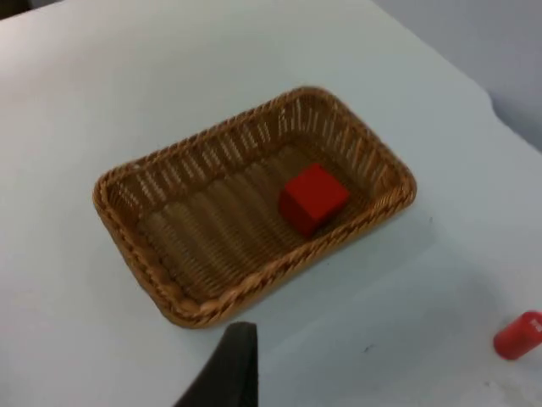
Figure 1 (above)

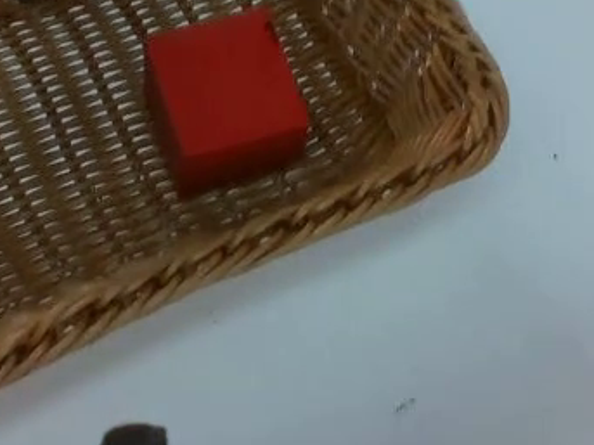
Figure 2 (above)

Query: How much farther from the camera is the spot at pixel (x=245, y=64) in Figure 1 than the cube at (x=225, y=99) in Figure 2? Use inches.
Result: 8.1 inches
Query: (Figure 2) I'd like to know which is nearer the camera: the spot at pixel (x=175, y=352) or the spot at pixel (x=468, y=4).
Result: the spot at pixel (x=175, y=352)
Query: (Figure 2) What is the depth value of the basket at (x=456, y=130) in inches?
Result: about 18.7 inches
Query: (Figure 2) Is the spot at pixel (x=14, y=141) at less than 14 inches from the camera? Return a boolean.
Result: false
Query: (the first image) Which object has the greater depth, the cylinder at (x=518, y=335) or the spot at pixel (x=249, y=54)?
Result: the spot at pixel (x=249, y=54)
